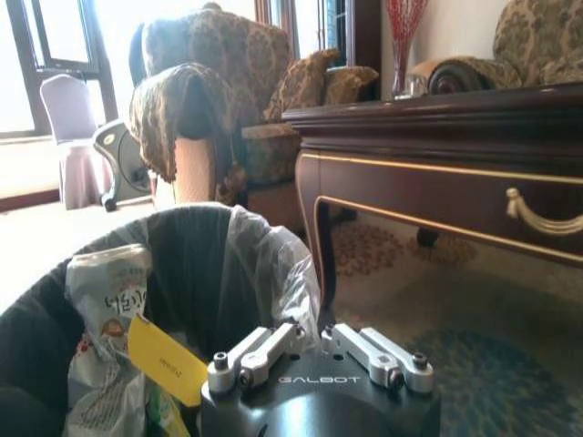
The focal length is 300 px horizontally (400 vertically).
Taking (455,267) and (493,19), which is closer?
(455,267)

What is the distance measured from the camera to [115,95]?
3.250 metres

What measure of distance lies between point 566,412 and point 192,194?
1.284 m

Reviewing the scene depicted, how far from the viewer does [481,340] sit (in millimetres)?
842

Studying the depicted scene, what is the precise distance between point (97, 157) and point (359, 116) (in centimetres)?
275.6

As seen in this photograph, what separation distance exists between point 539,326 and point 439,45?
221.4 cm

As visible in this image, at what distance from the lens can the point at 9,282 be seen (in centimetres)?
139.8

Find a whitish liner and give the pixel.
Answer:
[266,263]

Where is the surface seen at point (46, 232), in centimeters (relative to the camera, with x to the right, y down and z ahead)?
(-172.4, 4.3, 204.8)

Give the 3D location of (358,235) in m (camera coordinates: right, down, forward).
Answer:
(0.347, 0.045, 1.601)

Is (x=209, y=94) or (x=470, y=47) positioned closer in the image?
(x=209, y=94)

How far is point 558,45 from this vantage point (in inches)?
68.10

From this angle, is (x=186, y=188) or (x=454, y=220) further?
(x=186, y=188)

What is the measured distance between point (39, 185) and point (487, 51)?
13.287ft

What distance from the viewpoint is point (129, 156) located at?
256.1cm

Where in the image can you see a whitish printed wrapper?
[103,300]

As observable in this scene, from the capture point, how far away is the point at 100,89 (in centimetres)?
314.9

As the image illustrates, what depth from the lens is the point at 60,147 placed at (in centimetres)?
263.3

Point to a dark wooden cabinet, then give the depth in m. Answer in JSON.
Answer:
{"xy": [437, 136], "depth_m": 0.602}

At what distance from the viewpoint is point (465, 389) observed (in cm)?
70.6
